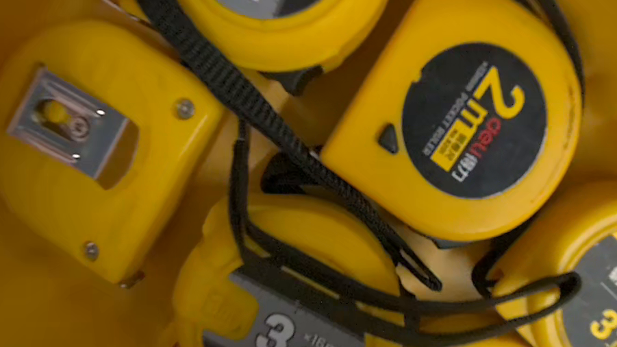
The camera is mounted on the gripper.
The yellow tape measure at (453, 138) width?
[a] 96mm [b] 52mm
b
